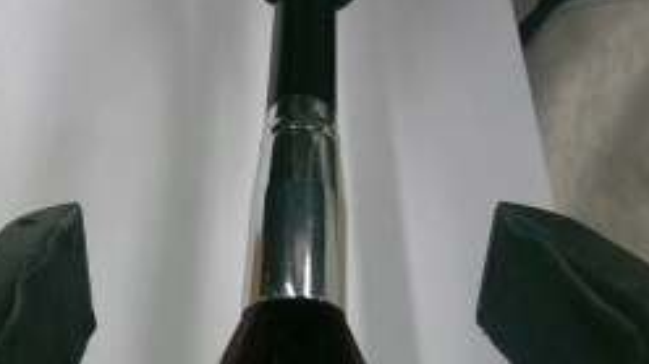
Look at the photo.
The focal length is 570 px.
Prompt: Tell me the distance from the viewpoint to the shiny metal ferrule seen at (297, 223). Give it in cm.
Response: Approximately 10.4 cm.

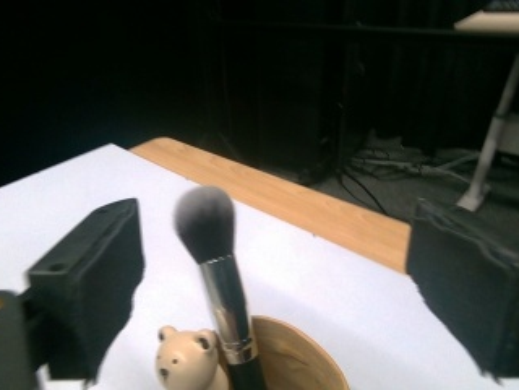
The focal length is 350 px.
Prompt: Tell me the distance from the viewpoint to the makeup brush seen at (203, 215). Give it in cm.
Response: Approximately 16.8 cm.

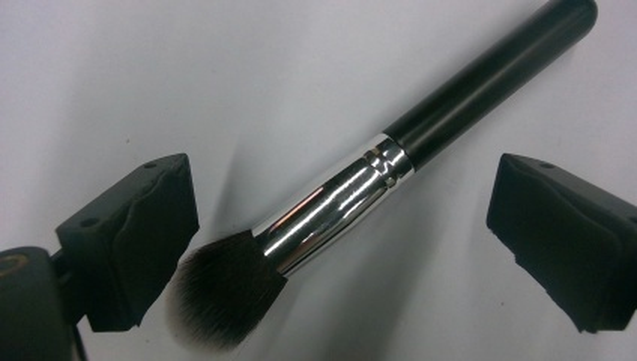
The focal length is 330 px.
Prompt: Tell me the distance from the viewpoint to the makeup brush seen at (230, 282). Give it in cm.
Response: Approximately 9.4 cm.

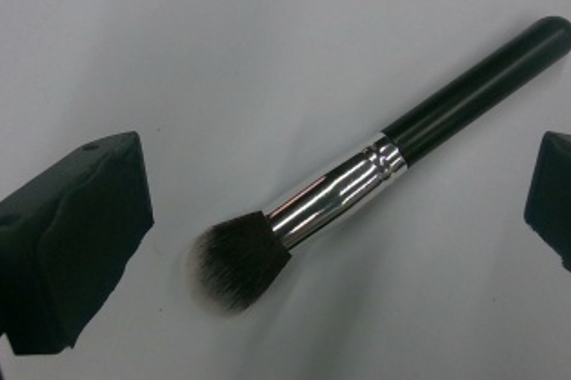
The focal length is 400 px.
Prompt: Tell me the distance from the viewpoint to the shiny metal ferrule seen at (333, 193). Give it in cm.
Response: Approximately 13.5 cm.

